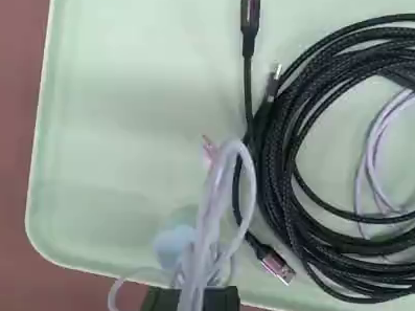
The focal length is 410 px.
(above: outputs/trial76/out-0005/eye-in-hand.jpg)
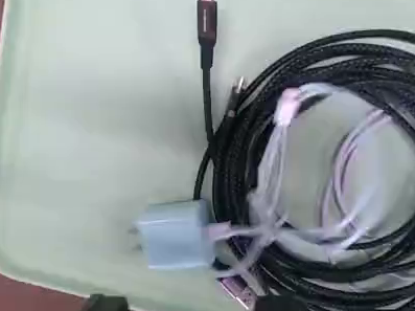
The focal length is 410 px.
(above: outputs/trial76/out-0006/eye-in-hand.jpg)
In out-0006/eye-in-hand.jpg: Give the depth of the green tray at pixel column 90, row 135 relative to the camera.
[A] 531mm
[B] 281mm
B
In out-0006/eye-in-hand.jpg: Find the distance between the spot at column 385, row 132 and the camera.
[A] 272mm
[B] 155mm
A
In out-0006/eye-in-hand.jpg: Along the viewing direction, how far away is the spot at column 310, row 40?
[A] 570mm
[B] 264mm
B
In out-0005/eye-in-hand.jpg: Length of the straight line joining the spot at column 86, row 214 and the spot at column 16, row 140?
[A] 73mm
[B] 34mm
A
